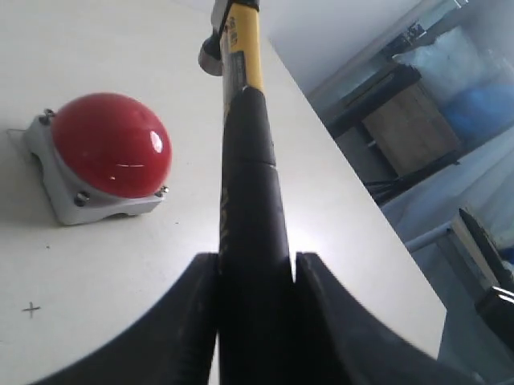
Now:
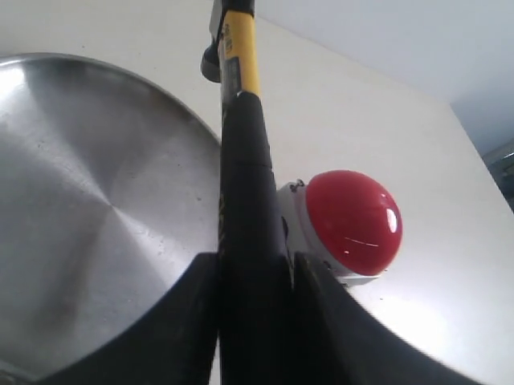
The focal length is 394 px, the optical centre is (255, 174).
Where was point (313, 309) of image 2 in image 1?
on the gripper
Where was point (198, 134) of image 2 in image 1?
out of view
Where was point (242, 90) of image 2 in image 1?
moved
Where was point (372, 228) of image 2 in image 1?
[133, 149]
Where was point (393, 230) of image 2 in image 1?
[158, 150]
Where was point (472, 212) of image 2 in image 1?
[289, 137]
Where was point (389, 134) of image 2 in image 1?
[198, 69]
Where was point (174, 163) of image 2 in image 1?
out of view
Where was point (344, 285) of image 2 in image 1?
[132, 217]
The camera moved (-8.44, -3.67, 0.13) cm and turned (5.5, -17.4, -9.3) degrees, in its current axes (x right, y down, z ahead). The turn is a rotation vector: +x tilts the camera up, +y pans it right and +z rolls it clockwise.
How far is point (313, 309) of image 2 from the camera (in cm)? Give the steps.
Same point in image 1: it moves with the camera, so can't triangulate
Depth ≈ 8.8 cm
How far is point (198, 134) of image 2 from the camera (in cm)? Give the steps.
Same point in image 1: out of view, so can't triangulate
Depth ≈ 29.5 cm
